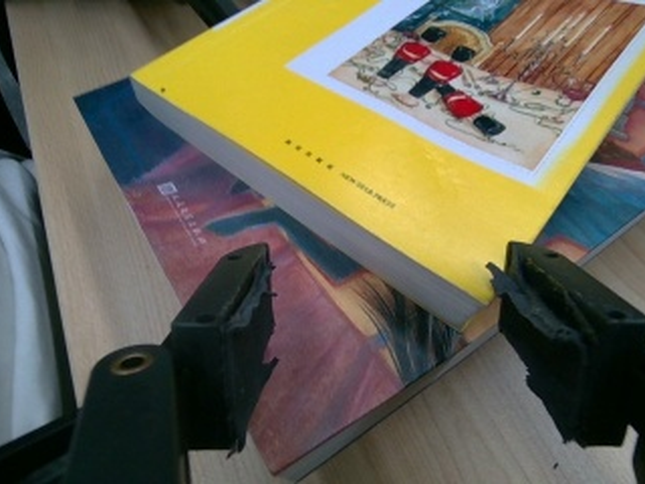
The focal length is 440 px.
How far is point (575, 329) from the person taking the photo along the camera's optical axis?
68 mm

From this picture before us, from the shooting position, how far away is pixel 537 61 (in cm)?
15.3

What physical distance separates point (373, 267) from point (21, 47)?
0.943 feet

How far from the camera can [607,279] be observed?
177mm

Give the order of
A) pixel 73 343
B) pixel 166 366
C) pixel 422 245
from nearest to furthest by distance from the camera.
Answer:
pixel 166 366 < pixel 422 245 < pixel 73 343

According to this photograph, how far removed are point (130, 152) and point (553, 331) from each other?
0.146 m

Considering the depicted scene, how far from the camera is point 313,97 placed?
0.490 feet

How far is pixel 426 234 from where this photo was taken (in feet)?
0.375

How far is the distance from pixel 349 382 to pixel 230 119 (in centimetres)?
9.0

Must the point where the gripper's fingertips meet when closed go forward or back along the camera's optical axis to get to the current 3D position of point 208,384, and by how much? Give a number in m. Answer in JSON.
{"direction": "back", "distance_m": 0.043}

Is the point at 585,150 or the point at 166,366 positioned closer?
the point at 166,366

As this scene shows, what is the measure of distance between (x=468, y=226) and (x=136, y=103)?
0.137 metres

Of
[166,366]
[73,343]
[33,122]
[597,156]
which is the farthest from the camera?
[33,122]

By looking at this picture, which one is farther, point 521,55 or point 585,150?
point 521,55

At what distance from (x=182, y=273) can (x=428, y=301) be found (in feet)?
0.223

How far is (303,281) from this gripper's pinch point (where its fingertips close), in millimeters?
25

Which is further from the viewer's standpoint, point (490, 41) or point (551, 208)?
point (490, 41)

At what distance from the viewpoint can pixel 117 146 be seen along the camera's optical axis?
16.2 centimetres

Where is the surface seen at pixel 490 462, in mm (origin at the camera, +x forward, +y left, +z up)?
(142, -56, -74)

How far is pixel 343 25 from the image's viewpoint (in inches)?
6.85

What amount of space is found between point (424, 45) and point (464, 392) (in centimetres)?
13.0

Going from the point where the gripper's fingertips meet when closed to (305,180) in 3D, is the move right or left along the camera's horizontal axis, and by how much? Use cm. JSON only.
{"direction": "left", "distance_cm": 2.1}

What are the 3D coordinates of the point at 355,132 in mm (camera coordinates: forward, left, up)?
(138, -11, 35)

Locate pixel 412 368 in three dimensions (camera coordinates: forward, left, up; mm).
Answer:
(108, -22, -31)

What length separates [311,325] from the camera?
0.115 meters

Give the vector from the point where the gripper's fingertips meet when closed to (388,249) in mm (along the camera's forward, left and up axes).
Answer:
(4, -2, 5)

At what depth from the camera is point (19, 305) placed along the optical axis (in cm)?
19.8
